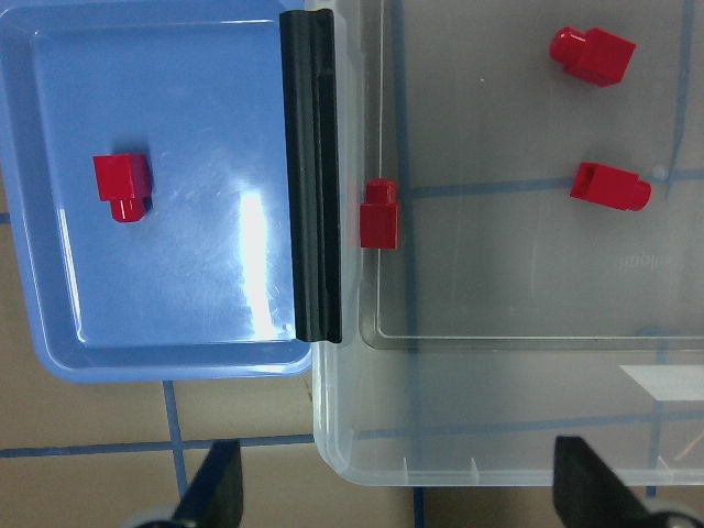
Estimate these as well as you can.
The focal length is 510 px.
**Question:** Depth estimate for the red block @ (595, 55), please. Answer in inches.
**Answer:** 15.7 inches.

